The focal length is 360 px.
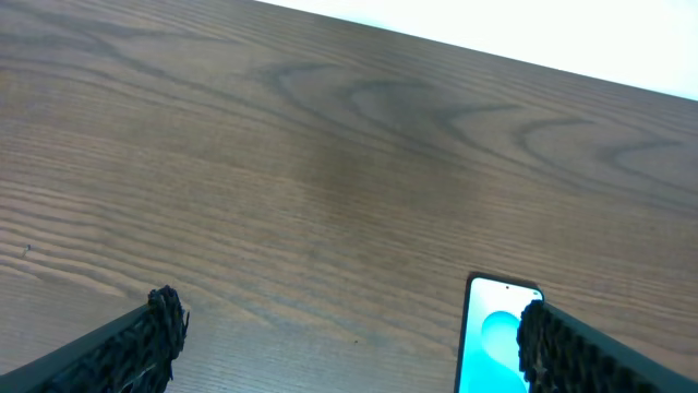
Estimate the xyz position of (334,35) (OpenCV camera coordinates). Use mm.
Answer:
(-21, -192, 419)

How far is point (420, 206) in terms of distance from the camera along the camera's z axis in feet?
1.206

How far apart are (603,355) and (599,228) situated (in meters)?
0.382

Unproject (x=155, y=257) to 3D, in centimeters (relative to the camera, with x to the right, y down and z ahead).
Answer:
(-18.3, 5.6, 32.8)

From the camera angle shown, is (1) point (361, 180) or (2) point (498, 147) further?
(2) point (498, 147)

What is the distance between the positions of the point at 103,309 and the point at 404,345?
10.71 inches

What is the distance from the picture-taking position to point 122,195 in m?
0.342

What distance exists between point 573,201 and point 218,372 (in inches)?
15.59

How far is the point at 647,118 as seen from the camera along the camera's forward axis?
0.428m

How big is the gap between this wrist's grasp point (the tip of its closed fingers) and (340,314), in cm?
24.6

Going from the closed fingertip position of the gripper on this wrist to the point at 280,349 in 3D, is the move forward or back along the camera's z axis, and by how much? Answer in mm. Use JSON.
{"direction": "forward", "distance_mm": 220}

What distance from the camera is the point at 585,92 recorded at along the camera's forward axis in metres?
0.431

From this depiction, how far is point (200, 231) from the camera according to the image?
0.339 metres

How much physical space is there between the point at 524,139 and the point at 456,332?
0.747 feet

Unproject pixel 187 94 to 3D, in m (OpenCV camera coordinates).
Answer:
(-0.177, -0.110, 0.380)

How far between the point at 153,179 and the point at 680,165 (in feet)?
1.926

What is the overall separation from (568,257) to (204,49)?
17.93 inches

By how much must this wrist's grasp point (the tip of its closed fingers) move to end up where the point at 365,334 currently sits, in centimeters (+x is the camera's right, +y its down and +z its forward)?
(1.4, 9.3, 23.1)

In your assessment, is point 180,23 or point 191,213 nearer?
point 191,213

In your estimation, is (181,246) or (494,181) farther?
(494,181)

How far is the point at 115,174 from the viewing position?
0.347 meters

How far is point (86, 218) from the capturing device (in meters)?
0.332

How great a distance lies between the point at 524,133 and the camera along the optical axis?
0.405 m

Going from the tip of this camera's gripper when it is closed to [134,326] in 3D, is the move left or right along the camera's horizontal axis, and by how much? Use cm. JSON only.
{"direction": "left", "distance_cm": 4.7}

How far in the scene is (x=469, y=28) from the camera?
0.407m
